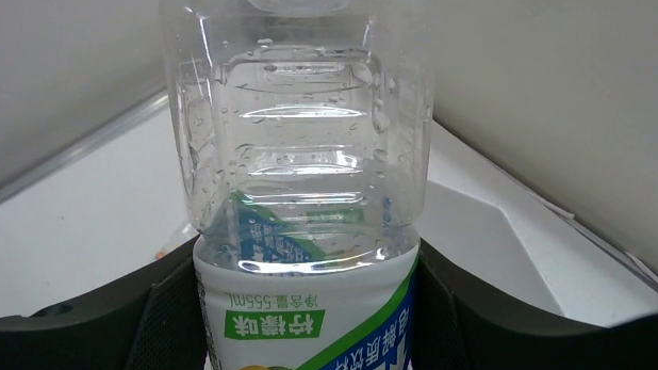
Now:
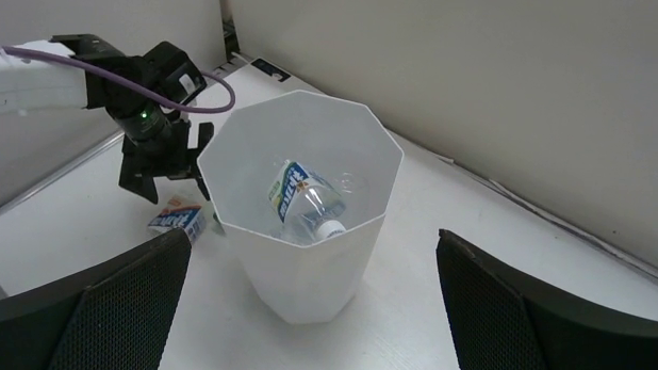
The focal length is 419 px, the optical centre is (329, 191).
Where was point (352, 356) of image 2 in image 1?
out of view
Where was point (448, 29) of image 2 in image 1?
[634, 28]
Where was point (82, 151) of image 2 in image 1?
[68, 141]
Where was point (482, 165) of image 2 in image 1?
[619, 231]
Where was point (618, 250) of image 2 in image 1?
out of view
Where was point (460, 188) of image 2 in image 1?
[581, 262]
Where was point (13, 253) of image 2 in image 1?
out of view
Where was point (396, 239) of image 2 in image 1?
hidden
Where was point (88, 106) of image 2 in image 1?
moved
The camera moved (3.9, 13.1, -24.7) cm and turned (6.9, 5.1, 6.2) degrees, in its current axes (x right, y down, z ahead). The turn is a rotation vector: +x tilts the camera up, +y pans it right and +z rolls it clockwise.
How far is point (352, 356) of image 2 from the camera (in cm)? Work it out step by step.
In image 1: out of view, so can't triangulate
Depth by eye ~ 60.0 cm
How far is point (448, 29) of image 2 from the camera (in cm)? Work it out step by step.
In image 1: (634, 28)
Lens distortion: small
Corrected for the turn = (634, 28) rotated by (-6.9, -5.1, -6.2) degrees = (555, 64)
Shift in x = 555 - 448 = 107 px
Pixels from centre = 555 - 329 = 226 px
Depth = (focal length * move right - pixels from centre * move ahead) / shift = (419 * 3.9 - 226 * (-24.7)) / 107 = (1634.1 - (-5582.2)) / 107 = 7216.3 / 107 = 67.4 cm
